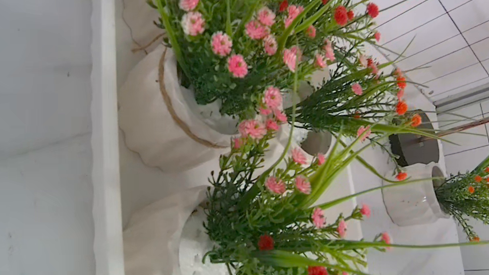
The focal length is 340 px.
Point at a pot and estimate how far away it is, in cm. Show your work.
Location: (411, 204)
Opposite edges: (383, 198), (434, 191)
Span in the image = sqrt((434 - 383)**2 + (198 - 191)**2) = 51 px
True span ~ 7.5 cm
Depth = focal length * true span / span in the image = 340 * 7.5 / 51 = 50.0 cm
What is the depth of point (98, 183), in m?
0.19
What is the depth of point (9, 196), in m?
0.20
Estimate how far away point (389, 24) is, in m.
0.68
